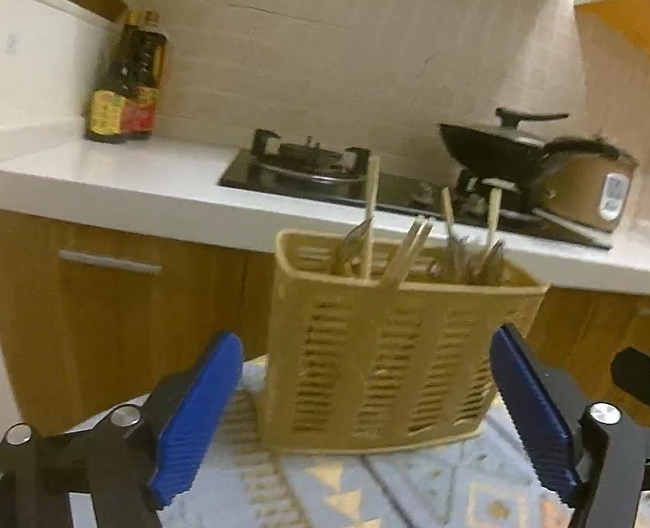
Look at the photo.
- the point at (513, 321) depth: 26 cm
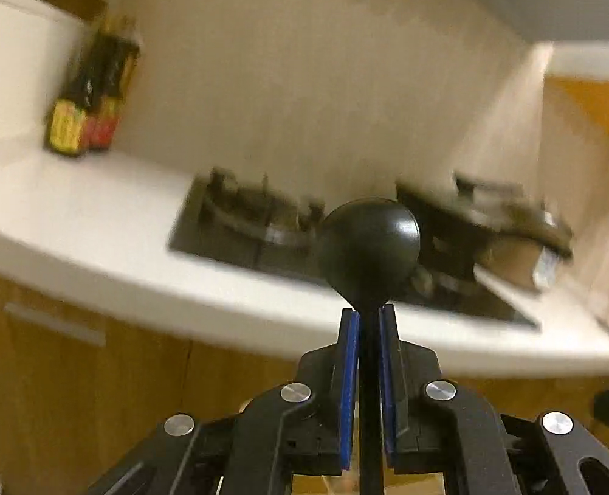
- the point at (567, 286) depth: 127 cm
